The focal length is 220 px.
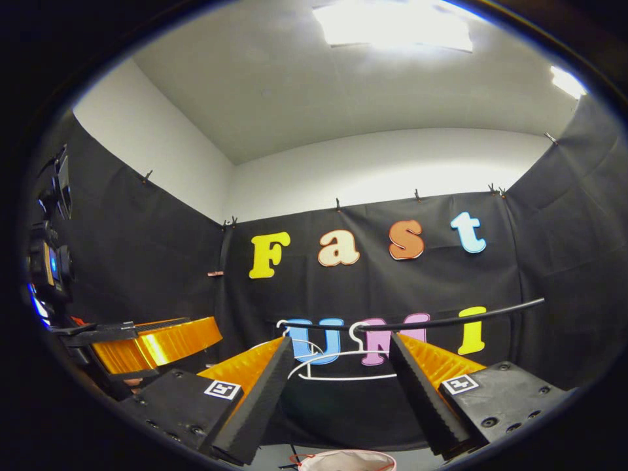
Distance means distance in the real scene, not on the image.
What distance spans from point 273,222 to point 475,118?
2489 millimetres

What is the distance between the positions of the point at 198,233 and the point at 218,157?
1.513 m

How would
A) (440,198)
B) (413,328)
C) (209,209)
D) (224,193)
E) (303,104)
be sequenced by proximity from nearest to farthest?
(413,328) → (440,198) → (303,104) → (209,209) → (224,193)

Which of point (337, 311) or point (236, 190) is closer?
point (337, 311)

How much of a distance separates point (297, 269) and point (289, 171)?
1370mm

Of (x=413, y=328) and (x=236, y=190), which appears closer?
(x=413, y=328)

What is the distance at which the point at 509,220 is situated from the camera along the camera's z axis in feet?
2.814

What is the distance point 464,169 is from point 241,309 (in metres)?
2.154

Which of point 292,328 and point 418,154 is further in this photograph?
point 418,154

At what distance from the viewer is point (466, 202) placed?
1022mm

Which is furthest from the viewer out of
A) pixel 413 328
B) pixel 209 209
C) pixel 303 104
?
pixel 209 209

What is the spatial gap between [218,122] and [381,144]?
1764 millimetres

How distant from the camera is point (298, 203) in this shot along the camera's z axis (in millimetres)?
1850

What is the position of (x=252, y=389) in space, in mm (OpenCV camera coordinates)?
(-37, 94, 80)

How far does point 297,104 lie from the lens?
1.649m

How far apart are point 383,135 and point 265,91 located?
52.52 inches

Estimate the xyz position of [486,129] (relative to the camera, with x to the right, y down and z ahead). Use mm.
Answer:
(2022, -1501, 1537)

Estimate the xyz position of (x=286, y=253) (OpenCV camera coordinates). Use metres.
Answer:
(-0.160, 0.119, 1.214)

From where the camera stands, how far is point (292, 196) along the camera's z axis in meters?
1.913

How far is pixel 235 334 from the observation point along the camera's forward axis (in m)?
1.068

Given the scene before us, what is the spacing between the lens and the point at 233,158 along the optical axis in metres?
2.399

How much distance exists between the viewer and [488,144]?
144.5 centimetres

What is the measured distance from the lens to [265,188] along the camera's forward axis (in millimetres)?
2075
